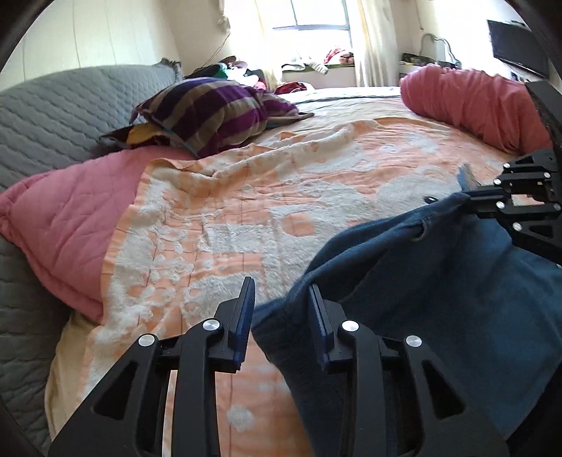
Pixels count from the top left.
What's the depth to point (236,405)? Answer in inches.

~5.6 in

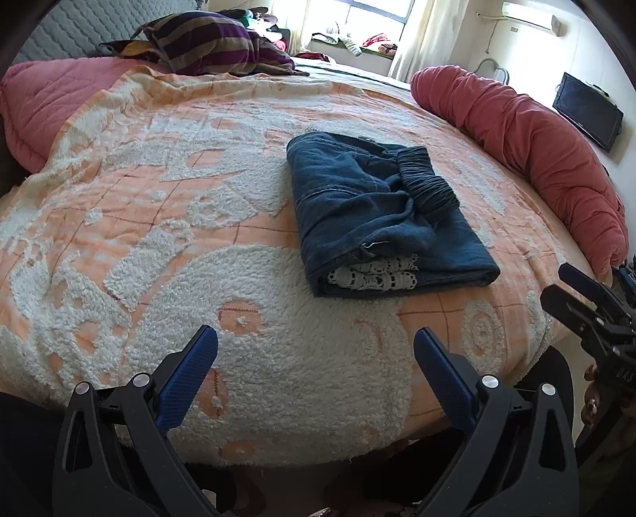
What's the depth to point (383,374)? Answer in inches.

~5.5 in

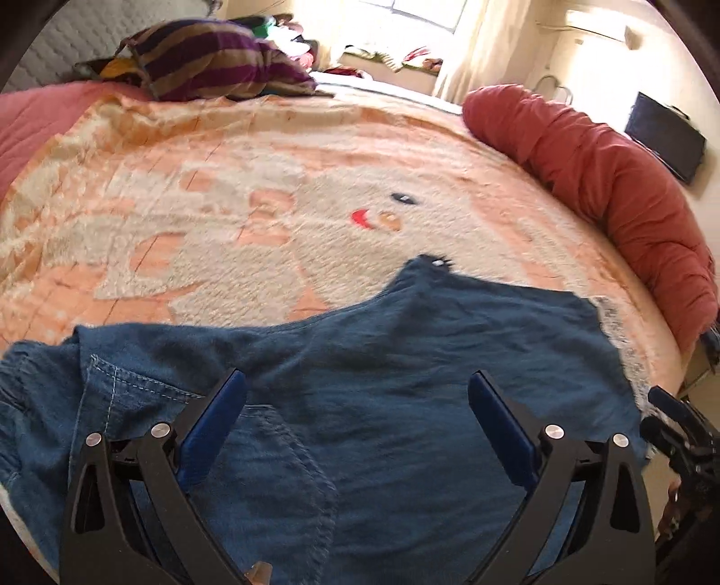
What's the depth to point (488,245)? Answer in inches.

~11.4 in

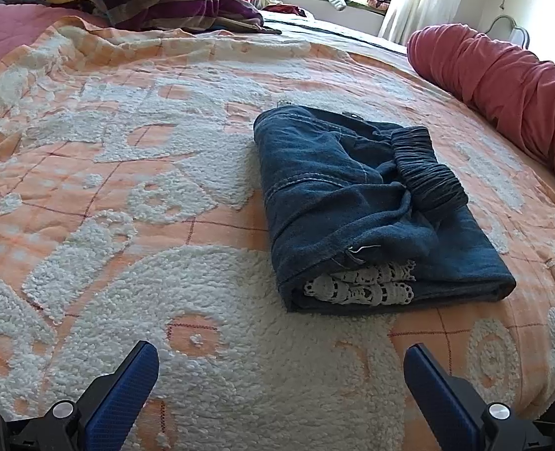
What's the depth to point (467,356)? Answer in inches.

~6.0 in

